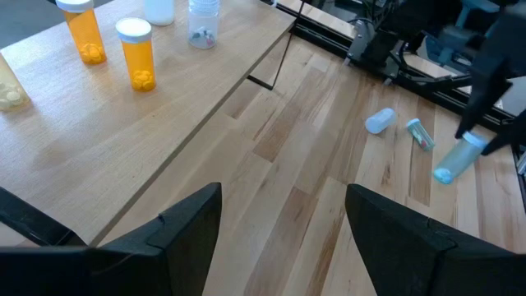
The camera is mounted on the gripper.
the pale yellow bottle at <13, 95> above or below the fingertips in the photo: above
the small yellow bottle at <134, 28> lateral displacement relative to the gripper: 11.5cm left
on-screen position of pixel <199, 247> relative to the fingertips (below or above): below
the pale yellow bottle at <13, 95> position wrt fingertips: 20.9cm left, 2.5cm up, 11.3cm forward
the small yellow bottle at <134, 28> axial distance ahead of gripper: 13.5cm
